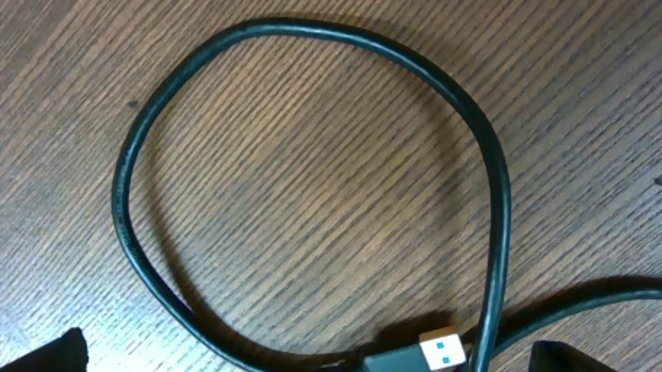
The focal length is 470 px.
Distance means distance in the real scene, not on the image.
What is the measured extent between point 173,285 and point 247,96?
0.072 meters

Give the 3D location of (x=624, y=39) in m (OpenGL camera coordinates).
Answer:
(0.086, 0.043, -0.140)

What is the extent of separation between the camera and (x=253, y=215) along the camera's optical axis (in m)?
0.160

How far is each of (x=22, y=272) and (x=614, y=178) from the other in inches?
8.22

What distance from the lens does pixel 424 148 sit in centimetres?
15.1

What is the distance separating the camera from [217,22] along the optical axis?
157mm

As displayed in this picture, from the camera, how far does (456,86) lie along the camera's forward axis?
0.459ft

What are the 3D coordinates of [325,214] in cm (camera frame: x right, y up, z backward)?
(-0.2, -0.9, -15.6)

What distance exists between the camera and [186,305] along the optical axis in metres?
0.165

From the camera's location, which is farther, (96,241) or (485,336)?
(96,241)

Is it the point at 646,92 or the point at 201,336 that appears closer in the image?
the point at 646,92

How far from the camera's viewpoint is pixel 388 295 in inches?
6.12

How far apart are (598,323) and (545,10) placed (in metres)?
0.097

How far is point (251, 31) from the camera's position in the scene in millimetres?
152

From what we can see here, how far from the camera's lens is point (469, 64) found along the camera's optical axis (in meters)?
0.147

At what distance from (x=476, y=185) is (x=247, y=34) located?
0.289 ft

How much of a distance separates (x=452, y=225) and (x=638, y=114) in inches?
2.48

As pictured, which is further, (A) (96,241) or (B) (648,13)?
(A) (96,241)

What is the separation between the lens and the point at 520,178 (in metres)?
0.147

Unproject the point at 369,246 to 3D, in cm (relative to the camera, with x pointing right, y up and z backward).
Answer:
(1.3, -2.0, -15.5)

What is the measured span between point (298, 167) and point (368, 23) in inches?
2.01
